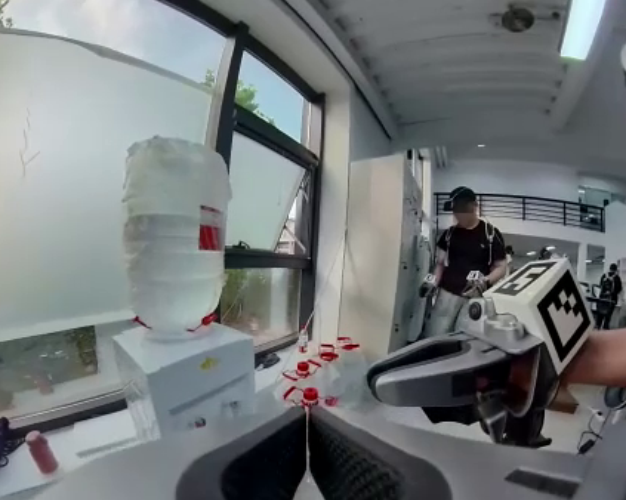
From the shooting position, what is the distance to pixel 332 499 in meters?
0.059

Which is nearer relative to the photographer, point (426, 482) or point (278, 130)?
point (426, 482)

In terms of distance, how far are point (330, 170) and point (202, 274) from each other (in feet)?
5.335

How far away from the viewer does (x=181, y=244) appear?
0.447m

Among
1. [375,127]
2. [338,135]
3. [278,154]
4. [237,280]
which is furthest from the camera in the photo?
[375,127]

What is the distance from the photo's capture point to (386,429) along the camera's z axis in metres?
0.067

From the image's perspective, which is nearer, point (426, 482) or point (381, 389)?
point (426, 482)

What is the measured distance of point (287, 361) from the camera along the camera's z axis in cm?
135.7

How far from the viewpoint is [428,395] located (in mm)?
134

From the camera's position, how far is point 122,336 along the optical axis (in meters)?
0.454

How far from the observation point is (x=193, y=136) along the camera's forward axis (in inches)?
43.34

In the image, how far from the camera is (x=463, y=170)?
643.1 cm

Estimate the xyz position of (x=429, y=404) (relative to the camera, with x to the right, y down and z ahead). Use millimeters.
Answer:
(91, 113, 133)

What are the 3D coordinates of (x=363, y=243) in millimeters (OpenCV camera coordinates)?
(377, -55, 1677)

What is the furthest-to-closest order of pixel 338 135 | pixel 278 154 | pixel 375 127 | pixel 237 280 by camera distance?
pixel 375 127 → pixel 338 135 → pixel 278 154 → pixel 237 280

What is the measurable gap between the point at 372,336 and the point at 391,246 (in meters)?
0.676

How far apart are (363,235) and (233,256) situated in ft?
3.110

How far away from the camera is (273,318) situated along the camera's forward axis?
1722 mm

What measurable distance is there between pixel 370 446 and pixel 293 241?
5.976 ft

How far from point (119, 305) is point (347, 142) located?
1907 millimetres

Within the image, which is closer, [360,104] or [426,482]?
[426,482]

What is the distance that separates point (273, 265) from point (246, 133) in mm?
883

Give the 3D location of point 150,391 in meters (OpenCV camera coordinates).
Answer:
(-0.319, 0.261, 0.315)
